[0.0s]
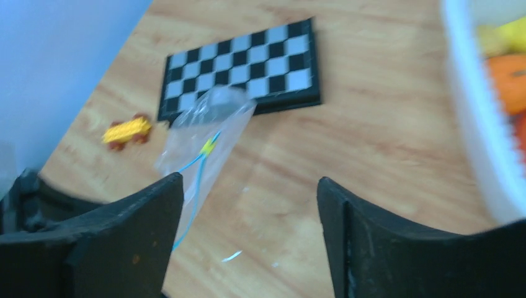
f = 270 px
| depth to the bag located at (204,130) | 468 millimetres. |
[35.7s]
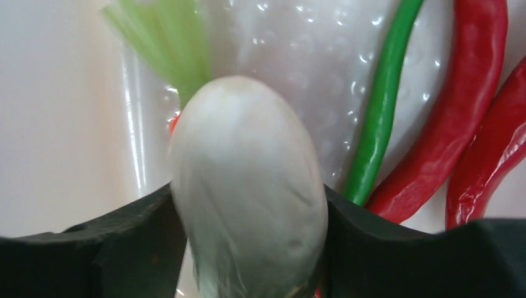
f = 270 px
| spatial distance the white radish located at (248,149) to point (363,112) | 78 millimetres. |
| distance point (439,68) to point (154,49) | 144 millimetres. |
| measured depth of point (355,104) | 143 millimetres. |
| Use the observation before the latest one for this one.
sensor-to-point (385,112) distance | 410 millimetres. |
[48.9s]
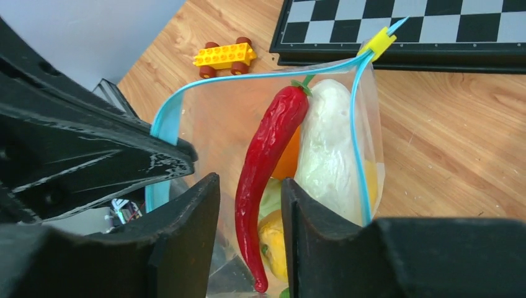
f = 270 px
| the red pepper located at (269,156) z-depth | 182 millimetres. |
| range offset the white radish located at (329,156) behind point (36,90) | 71 millimetres. |
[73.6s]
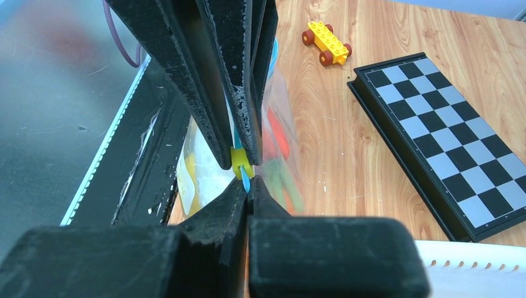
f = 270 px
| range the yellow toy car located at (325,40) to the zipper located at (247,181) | 470 millimetres. |
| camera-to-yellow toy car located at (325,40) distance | 516 millimetres. |
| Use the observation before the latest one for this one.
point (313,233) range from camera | 68 millimetres. |
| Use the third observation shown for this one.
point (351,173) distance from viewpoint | 180 millimetres. |
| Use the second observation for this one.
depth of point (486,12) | 109 millimetres. |
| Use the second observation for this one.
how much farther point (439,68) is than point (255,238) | 34 millimetres. |
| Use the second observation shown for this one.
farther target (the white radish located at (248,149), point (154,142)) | Point (154,142). |
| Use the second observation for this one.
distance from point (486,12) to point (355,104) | 63 millimetres. |
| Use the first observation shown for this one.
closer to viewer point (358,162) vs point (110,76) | Point (358,162). |
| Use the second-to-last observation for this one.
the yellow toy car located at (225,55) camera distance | 438 millimetres. |
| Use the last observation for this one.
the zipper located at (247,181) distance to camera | 125 millimetres. |
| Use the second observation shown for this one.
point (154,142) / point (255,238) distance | 99 millimetres. |
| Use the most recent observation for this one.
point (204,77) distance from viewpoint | 101 millimetres. |
